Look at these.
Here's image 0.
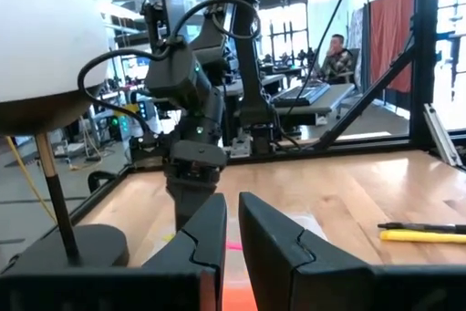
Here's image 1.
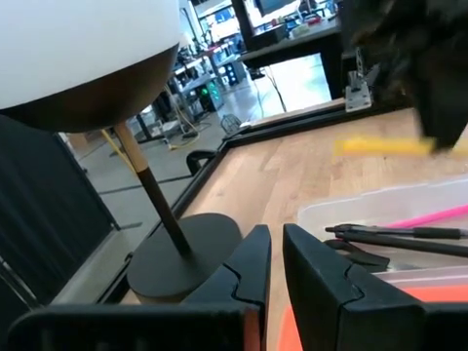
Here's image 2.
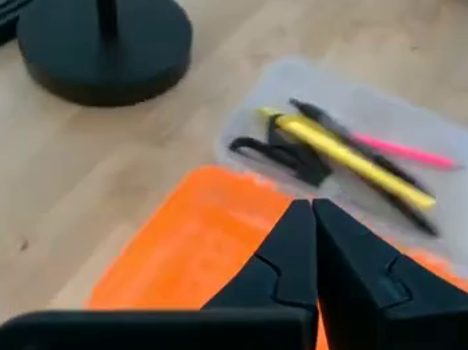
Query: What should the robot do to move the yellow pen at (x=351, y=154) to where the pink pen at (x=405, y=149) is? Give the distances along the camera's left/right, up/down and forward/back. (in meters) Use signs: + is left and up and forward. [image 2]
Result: [-0.052, +0.003, +0.029]
